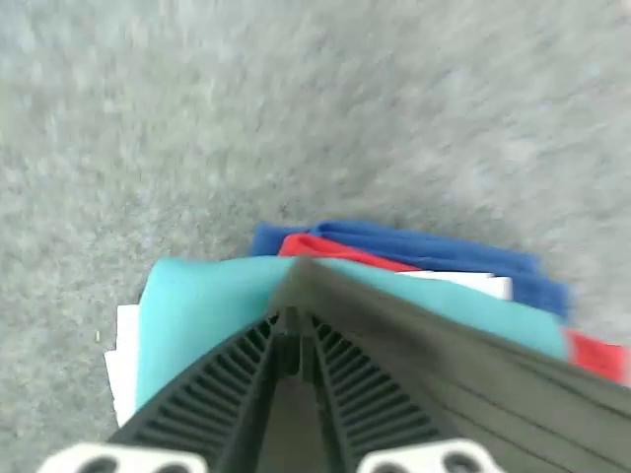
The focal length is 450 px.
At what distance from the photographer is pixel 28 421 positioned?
175 millimetres

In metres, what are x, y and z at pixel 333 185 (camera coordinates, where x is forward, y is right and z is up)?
(0.214, 0.010, 0.023)

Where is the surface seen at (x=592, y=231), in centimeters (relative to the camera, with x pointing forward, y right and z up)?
(24.4, 15.2, 0.1)

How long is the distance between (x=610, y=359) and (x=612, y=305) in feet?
0.187

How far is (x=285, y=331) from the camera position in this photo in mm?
117

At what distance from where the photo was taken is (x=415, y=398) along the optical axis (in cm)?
9.0

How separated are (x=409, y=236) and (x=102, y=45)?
0.550 ft

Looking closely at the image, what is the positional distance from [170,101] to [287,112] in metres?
0.054

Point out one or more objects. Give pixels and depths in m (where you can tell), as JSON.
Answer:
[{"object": "blue shirt", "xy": [444, 251], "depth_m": 0.217}, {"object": "red shirt", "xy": [335, 249]}, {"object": "white shirt", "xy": [123, 366]}, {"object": "teal shirt", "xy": [198, 306], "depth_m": 0.138}, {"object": "dark grey shirt", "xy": [473, 345]}]

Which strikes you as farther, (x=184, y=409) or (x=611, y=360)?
(x=611, y=360)

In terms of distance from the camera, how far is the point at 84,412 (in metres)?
0.179

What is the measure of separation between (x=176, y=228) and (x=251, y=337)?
98 millimetres

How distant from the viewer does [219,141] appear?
0.208 meters

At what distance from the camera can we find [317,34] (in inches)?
8.72

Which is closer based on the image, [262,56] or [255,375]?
[255,375]

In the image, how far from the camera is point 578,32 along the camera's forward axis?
0.840 feet

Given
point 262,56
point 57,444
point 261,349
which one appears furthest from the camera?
point 262,56

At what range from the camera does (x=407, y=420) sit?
8.5 centimetres
